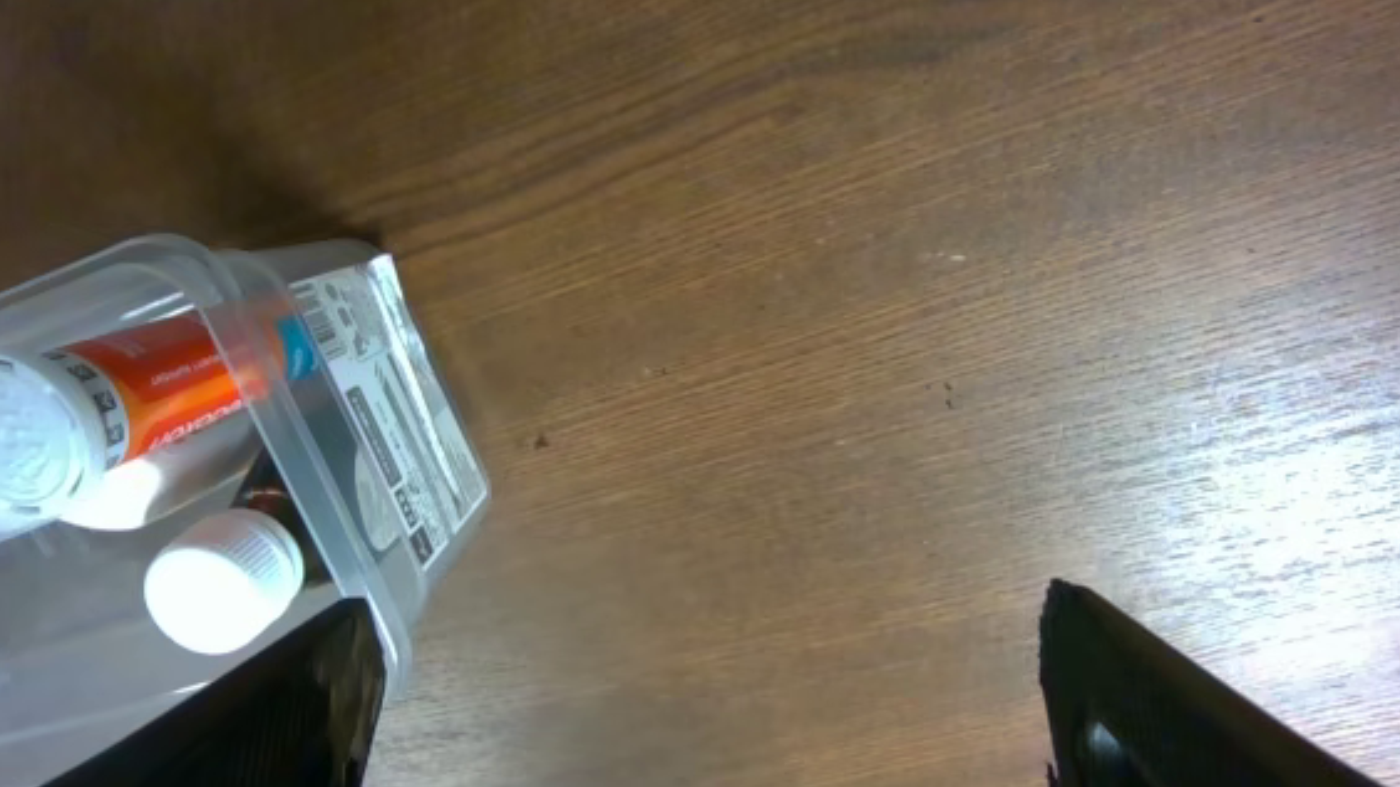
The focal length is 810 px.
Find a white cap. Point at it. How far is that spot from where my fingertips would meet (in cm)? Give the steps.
Where the fingertips would meet: pixel (676, 643), depth ≈ 9.5 cm
White cap: pixel (224, 577), depth ≈ 18.5 cm
Forward = object depth - fingertip depth = 18.5 - 9.5 = 9.0 cm
Right of the fingertips ≈ -10.5 cm
Down from the fingertips ≈ 1.9 cm
Total distance = √(forward² + right² + down²) = √(9.0² + (-10.5)² + 1.9²) = 14.0 cm
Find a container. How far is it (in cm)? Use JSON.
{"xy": [35, 664], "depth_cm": 36.1}
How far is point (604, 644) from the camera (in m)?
0.310
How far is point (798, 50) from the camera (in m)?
0.244
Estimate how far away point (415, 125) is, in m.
0.268
